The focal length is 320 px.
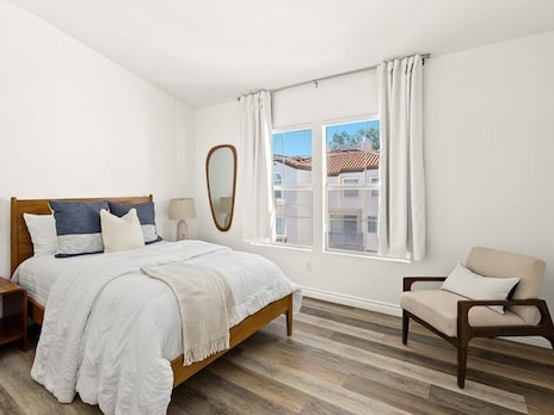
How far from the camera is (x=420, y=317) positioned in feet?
8.25

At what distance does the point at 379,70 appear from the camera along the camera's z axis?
3.24m

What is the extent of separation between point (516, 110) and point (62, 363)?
382cm

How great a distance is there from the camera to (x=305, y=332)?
9.72 feet

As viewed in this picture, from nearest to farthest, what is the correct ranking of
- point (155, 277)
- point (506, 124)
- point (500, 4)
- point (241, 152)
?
point (155, 277) < point (500, 4) < point (506, 124) < point (241, 152)

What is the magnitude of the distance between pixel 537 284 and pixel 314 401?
1.70 m

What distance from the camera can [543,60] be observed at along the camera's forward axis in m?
2.73

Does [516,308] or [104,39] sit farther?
[104,39]

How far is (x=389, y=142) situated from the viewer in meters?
3.25

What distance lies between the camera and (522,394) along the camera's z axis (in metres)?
2.19

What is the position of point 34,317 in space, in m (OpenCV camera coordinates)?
(-2.01, 0.91, 2.50)

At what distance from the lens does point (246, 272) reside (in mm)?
2453

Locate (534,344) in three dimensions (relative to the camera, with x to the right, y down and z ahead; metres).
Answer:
(2.04, 1.09, 2.88)

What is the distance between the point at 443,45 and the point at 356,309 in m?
2.63

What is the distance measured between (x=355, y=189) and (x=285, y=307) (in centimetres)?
154

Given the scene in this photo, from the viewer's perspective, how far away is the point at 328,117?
12.0 ft

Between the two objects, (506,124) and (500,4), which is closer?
(500,4)

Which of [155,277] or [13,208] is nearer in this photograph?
[155,277]

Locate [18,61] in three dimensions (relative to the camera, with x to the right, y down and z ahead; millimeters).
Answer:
(-2412, -1363, 2712)

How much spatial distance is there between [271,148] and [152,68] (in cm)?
173

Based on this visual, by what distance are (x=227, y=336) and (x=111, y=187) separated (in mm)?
2475

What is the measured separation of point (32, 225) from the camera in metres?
2.76

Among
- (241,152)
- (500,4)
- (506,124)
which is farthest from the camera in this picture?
(241,152)
